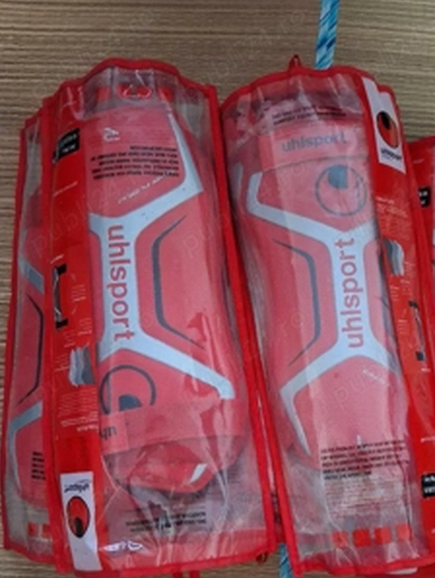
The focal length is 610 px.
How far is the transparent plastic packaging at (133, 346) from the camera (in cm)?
41.6
